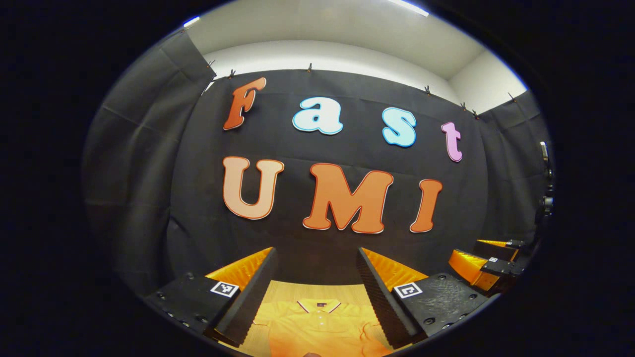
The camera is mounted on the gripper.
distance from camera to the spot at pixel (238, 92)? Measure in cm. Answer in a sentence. It's about 70.4 cm away.
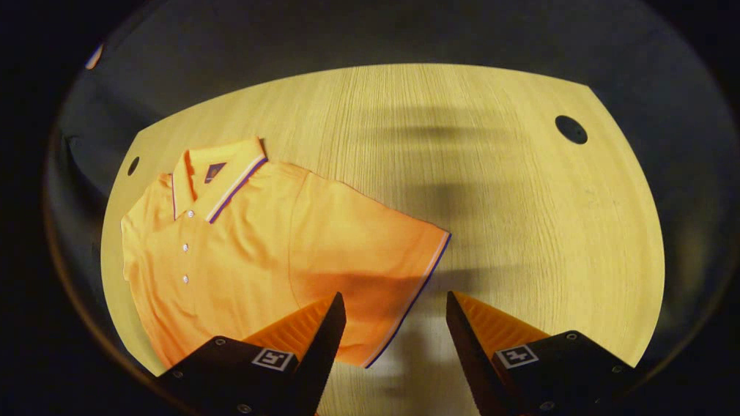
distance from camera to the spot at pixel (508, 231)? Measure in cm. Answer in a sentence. It's about 17.0 cm away.
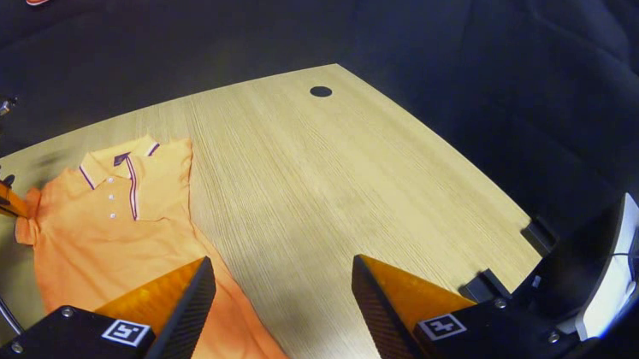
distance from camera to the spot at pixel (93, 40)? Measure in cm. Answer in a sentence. It's about 34.7 cm away.
